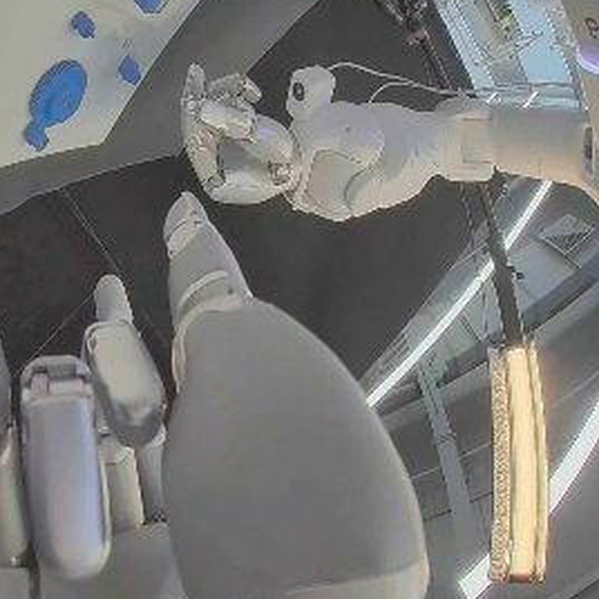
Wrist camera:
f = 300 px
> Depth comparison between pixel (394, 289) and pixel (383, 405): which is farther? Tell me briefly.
It's pixel (383, 405).
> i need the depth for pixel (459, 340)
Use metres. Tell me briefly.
Pixel (459, 340) sits about 3.43 meters away.
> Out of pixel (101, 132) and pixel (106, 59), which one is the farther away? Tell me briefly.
Pixel (101, 132), it's more distant.
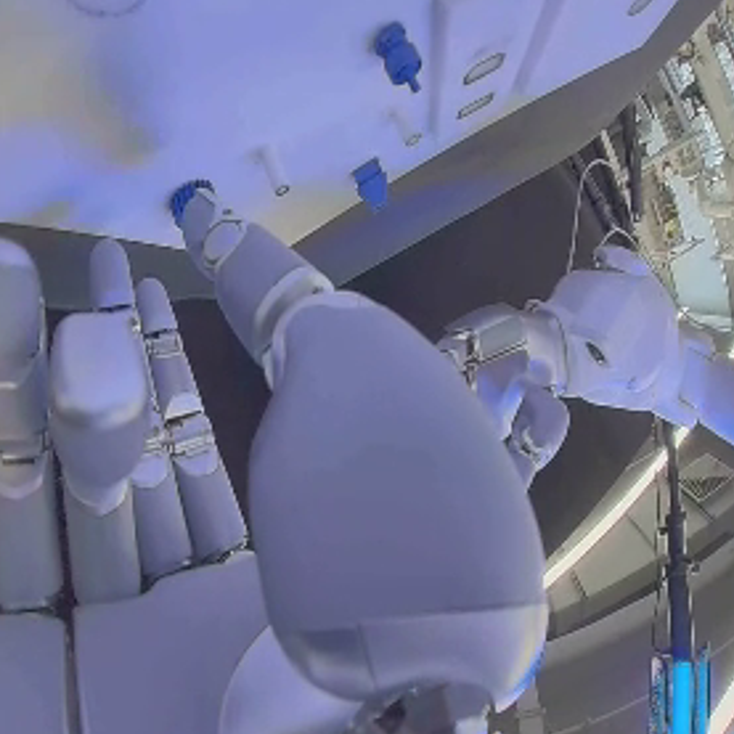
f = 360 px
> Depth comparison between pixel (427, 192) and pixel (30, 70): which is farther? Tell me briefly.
It's pixel (427, 192).
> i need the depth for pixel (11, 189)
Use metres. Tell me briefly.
Pixel (11, 189) sits about 0.07 meters away.
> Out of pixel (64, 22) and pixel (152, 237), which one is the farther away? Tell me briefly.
Pixel (152, 237), it's more distant.
